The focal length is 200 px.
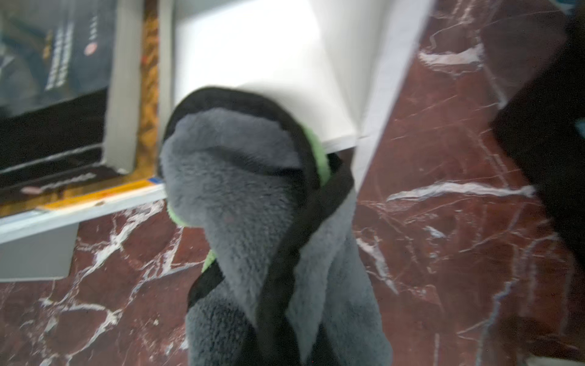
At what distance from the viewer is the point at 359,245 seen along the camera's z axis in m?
0.19

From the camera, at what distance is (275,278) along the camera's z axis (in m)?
0.06

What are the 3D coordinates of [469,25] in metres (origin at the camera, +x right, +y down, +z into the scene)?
(0.221, -0.175, 0.249)

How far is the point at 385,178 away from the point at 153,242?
10.07 inches

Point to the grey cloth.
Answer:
(253,206)

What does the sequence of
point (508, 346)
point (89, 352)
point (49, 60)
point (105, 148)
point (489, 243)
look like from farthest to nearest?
point (89, 352)
point (489, 243)
point (508, 346)
point (49, 60)
point (105, 148)

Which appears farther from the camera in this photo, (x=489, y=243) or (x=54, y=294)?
(x=54, y=294)

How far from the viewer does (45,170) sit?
0.08m

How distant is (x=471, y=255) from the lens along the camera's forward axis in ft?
0.56

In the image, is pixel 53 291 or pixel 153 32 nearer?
pixel 153 32

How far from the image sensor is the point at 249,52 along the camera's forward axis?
0.380 feet

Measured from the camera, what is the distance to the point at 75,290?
22.4cm

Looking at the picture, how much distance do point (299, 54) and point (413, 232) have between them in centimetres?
16.8

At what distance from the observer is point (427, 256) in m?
0.17

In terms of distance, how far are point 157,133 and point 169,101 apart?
0.076 ft

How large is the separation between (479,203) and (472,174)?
0.088ft

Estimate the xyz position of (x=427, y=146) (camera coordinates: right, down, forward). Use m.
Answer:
(0.142, -0.032, 0.208)

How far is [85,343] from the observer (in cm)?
20.3
